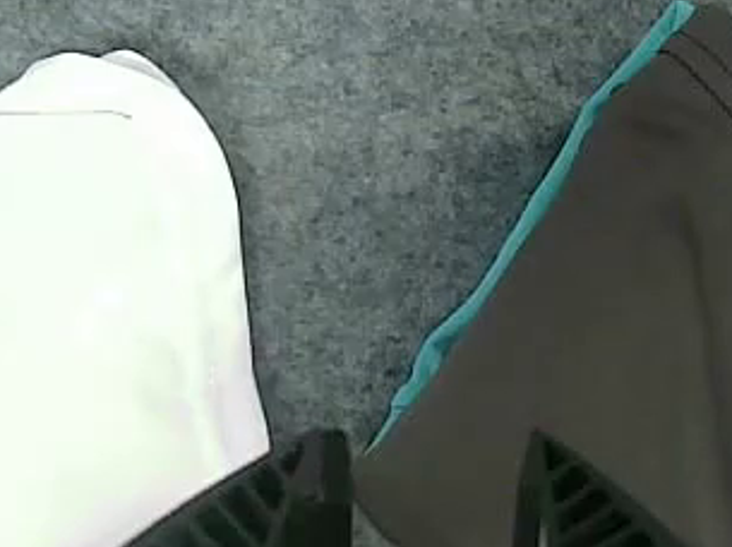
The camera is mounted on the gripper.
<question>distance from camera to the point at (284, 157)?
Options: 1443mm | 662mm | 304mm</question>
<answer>304mm</answer>
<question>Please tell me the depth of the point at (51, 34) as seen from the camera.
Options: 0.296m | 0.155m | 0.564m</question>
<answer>0.296m</answer>
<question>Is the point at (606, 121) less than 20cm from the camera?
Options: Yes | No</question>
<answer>No</answer>
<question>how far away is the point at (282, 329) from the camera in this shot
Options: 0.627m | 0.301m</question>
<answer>0.301m</answer>
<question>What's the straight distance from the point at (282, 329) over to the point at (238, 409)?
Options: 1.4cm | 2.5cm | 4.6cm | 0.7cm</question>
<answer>2.5cm</answer>
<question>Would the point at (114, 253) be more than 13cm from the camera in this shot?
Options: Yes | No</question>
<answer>Yes</answer>
